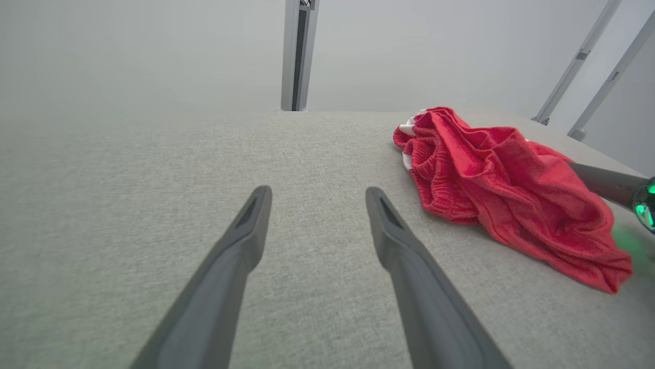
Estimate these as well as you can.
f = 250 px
lens-to-surface at (x=253, y=156) distance: 23.0 cm.
the surface at (x=339, y=180) rearward offset from the surface at (x=428, y=277): 15.1 cm.
the garment seen at (x=502, y=189) or the surface at (x=65, y=146) farther away: The surface at (x=65, y=146).
camera-to-surface at (x=474, y=181) distance: 18.2 cm.
